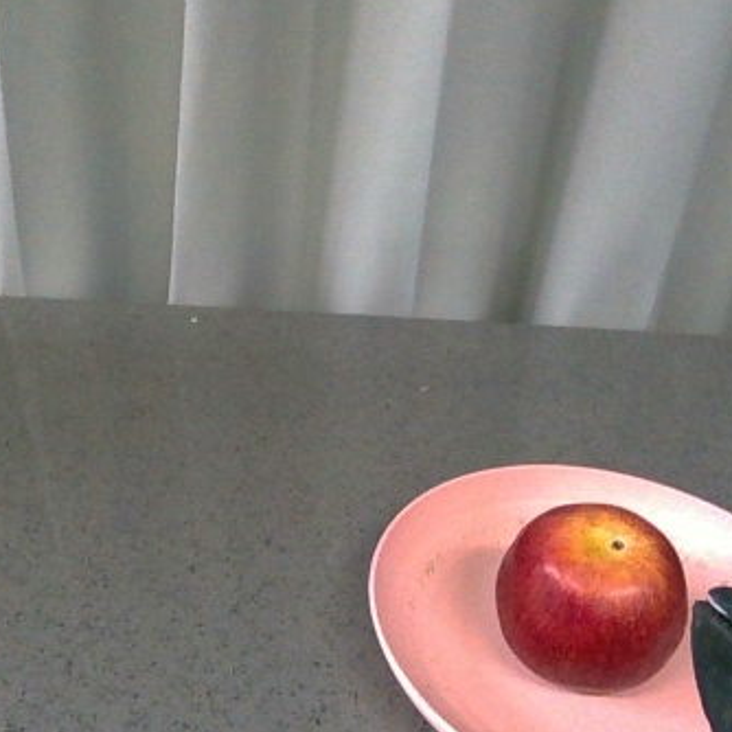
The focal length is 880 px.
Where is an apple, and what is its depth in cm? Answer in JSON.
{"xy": [592, 590], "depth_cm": 35.7}
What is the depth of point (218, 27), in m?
0.612
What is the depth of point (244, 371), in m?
0.656
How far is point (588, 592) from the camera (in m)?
0.358
